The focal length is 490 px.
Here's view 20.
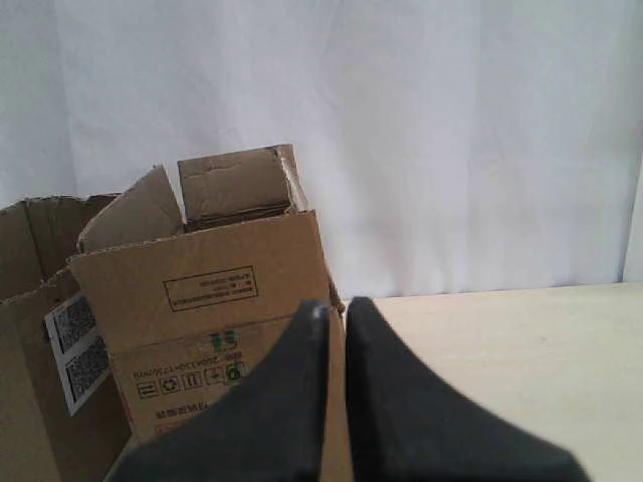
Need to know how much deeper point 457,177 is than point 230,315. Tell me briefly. 33.8 cm more distance.
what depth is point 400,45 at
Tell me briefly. 60.1 cm.
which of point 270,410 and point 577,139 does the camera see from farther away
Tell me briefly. The more distant is point 577,139.
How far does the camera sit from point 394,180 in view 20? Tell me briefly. Roughly 65.6 cm.
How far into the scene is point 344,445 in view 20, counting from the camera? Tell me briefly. Its depth is about 35.7 cm.
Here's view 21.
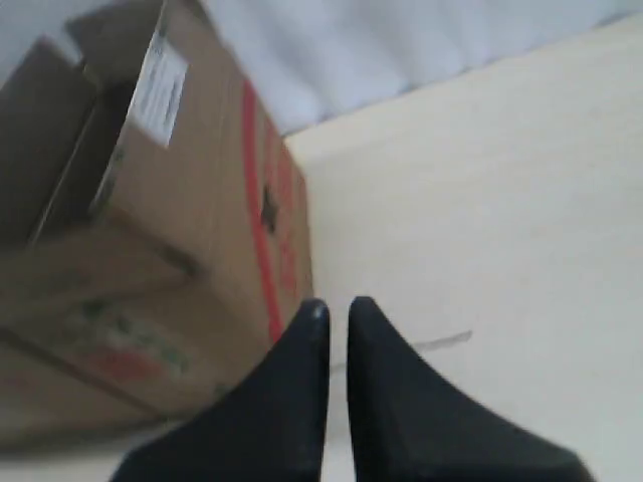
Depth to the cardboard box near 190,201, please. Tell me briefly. About 27.8 cm.
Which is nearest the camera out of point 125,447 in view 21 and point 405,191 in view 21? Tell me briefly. Closer: point 125,447 in view 21
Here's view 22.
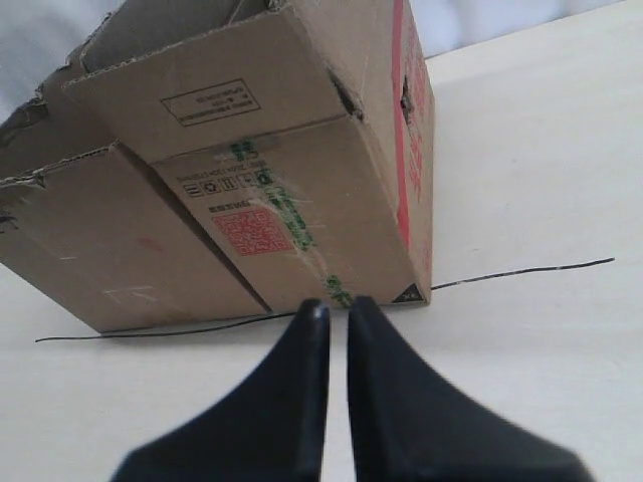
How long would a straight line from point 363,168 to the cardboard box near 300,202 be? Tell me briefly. I get 4.9 cm.
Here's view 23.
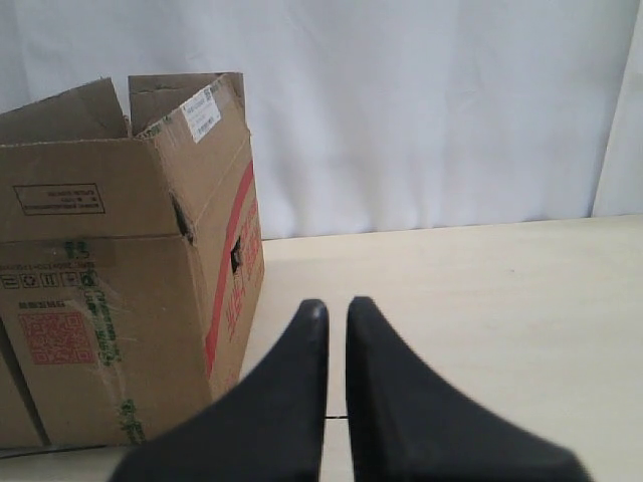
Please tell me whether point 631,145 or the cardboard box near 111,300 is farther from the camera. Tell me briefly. My answer is point 631,145.
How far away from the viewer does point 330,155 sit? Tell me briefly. 66.1 cm, roughly.
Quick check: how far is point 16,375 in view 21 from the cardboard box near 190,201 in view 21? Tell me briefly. 19.4 cm
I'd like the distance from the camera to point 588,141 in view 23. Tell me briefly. The depth is 64.8 cm.
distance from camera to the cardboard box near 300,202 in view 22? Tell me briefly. Approximately 30.9 cm.
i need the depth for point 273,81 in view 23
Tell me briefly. It's roughly 62.2 cm from the lens.
